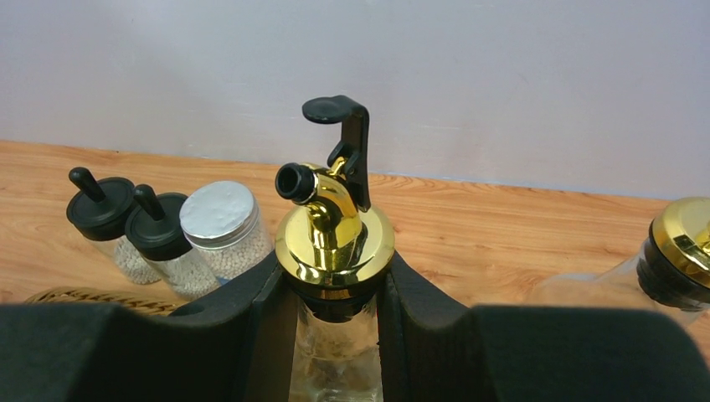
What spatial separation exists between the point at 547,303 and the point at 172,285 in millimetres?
334

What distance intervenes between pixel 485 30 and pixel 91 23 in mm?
417

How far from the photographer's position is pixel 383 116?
42.6cm

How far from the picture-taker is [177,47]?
397mm

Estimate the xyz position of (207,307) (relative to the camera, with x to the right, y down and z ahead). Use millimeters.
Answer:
(-31, 24, 77)

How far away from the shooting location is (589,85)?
1.177 feet

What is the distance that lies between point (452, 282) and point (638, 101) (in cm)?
26.5

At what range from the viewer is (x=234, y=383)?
6.6 cm

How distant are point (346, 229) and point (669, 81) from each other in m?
0.410

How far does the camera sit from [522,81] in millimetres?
367

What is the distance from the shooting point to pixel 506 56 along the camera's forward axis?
0.350 meters

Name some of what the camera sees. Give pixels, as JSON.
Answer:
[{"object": "tall clear gold-topped bottle", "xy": [335, 239]}]

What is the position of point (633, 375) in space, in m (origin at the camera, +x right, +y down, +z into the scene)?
(0.023, 0.015, 0.030)

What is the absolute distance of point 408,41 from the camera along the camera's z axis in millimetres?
354

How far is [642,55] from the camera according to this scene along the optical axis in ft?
1.084

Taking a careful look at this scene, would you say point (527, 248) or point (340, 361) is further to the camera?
point (527, 248)

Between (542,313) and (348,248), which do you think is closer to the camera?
(542,313)
